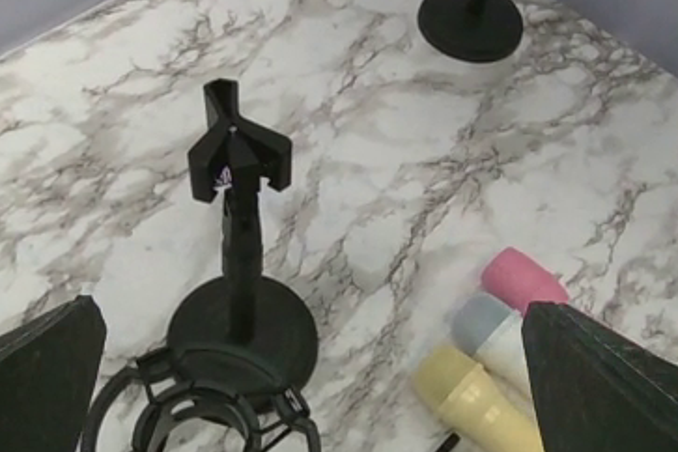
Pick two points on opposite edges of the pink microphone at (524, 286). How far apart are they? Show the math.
Real span ≈ 3.6 cm
Edge pixels: (511, 305), (539, 268)
Span in the image = √((539 − 511)² + (305 − 268)²) = 46 px
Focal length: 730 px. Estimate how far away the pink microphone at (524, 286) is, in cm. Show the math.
Depth = focal length × real span / span in the image = 730 × 3.6 / 46 = 57.1 cm
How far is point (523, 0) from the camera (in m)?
0.800
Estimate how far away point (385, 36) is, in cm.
74.2
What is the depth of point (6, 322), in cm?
52.8
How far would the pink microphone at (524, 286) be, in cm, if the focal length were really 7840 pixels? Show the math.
Depth = focal length × real span / span in the image = 7840 × 3.6 / 46 = 613.6 cm
